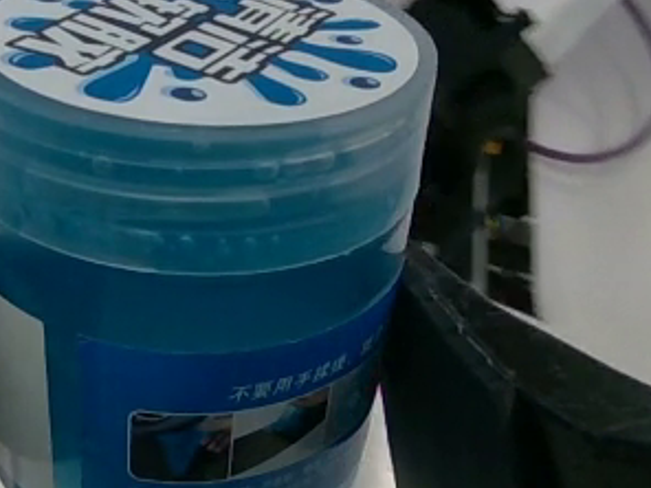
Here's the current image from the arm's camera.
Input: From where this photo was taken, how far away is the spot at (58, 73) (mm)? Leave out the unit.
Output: 97
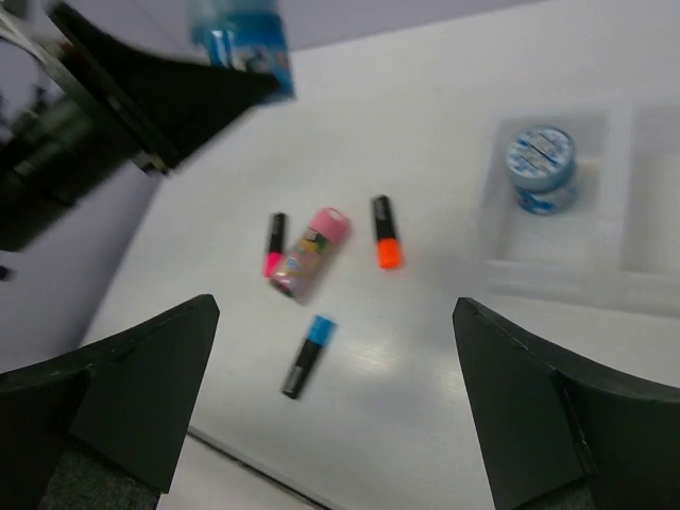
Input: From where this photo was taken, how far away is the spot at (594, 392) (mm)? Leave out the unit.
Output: 66
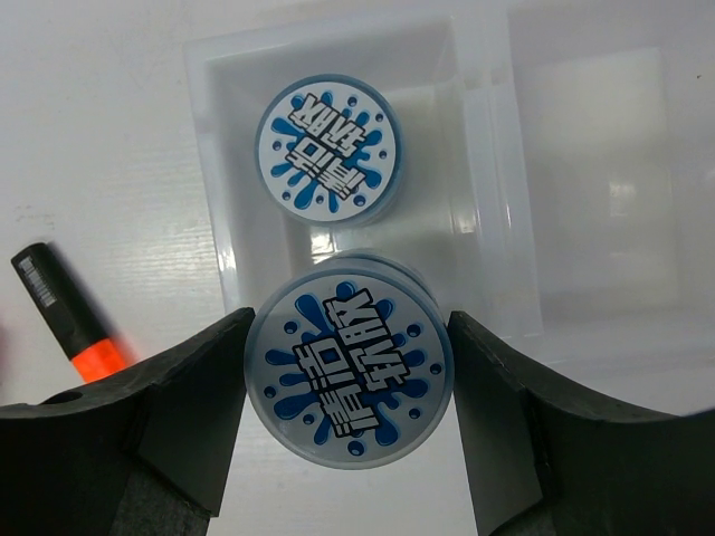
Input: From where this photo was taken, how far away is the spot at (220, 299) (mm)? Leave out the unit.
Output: 267
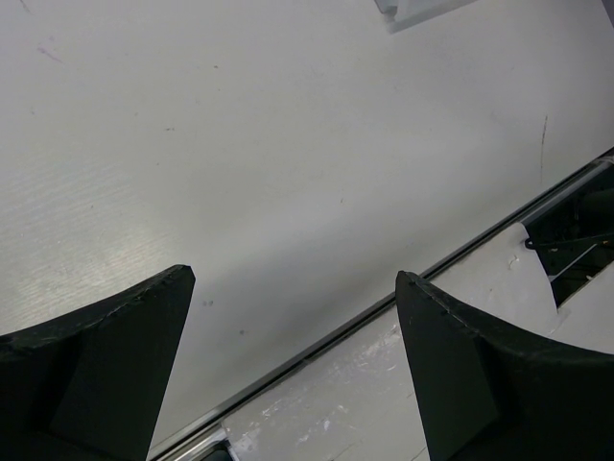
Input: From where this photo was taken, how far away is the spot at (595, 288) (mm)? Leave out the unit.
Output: 499
